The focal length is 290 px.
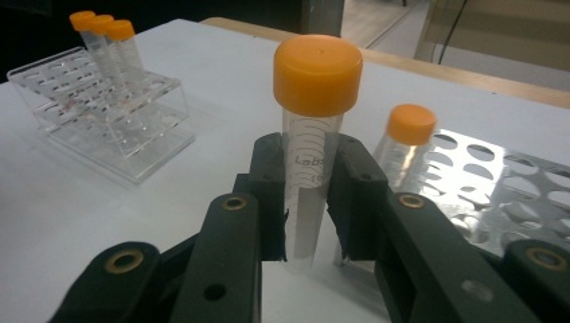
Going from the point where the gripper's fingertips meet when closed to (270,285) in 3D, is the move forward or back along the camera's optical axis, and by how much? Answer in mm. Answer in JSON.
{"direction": "forward", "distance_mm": 94}

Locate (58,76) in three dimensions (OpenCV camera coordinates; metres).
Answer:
(-0.225, -0.085, 0.289)

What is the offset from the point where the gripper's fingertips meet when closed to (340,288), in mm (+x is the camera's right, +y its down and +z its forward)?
(31, 83, 93)

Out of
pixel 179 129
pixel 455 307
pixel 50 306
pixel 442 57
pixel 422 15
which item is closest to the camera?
pixel 455 307

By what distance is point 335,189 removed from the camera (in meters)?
0.088

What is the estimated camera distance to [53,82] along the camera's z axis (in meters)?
0.281

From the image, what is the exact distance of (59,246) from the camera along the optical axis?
0.229 m

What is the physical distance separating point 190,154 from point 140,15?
3.262 feet

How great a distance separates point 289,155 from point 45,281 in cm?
23.7

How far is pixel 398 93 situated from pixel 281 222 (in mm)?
370

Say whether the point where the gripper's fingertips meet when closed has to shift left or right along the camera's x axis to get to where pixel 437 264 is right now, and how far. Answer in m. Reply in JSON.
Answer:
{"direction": "right", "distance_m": 0.019}

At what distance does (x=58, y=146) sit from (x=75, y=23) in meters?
0.136

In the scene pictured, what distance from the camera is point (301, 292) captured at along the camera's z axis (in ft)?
0.667

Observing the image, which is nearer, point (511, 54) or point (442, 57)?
point (511, 54)

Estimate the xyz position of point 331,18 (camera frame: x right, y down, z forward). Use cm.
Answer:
(30.0, -91.8, 186.9)

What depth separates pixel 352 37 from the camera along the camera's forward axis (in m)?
2.390

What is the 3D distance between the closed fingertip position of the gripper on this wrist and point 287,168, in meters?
0.034

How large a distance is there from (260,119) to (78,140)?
0.205 m

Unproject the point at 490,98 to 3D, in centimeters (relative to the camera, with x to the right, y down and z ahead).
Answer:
(27.4, -8.3, 38.6)

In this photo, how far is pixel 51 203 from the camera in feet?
0.854

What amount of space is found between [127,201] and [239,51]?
0.332 meters

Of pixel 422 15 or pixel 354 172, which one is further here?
pixel 422 15

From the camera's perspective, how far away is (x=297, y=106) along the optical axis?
0.060 m

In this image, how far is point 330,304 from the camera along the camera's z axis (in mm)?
197

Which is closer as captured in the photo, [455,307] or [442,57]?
[455,307]

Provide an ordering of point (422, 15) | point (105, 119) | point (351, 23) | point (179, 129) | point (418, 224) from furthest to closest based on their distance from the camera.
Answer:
point (422, 15) → point (351, 23) → point (179, 129) → point (105, 119) → point (418, 224)

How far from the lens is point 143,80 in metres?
0.280
